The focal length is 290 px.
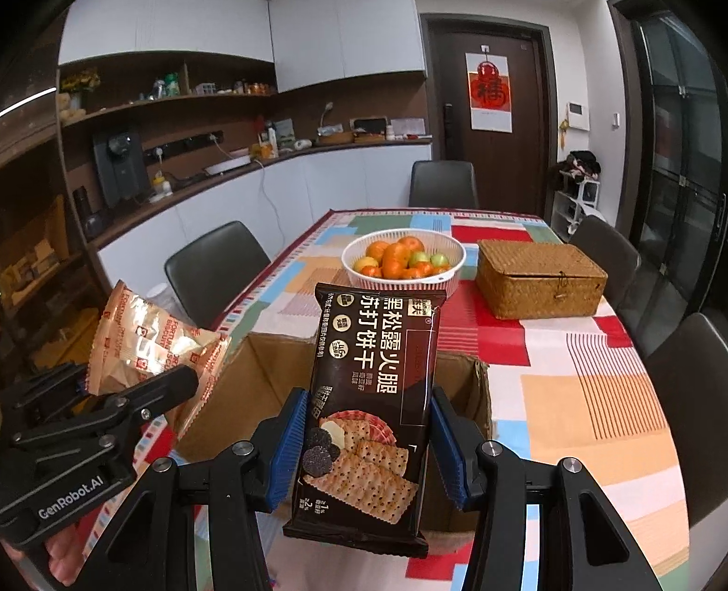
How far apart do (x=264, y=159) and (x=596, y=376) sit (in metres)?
1.874

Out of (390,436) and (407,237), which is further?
(407,237)

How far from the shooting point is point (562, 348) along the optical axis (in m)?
0.402

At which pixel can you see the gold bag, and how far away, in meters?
(143, 345), 0.118 meters

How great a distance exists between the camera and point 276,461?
0.240 ft

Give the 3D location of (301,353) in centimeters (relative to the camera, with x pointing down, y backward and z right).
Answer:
(5.6, -27.2, -6.1)

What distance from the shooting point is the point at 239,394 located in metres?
0.265

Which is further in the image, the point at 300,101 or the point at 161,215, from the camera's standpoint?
the point at 300,101

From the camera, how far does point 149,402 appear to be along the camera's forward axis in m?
0.093

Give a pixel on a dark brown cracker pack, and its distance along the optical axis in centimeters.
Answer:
[372, 415], 10.8 centimeters

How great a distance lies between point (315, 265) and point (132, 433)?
0.690 m

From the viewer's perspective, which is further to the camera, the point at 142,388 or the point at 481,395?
the point at 481,395

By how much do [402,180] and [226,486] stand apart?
197.3 centimetres

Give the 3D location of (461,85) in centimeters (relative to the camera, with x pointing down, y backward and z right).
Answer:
(-164.6, -170.6, 74.5)

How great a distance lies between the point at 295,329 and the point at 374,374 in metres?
0.431

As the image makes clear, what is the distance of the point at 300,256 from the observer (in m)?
0.816

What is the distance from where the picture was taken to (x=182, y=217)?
97.4cm

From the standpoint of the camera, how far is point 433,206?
1551 millimetres

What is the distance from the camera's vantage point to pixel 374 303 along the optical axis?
5.15 inches
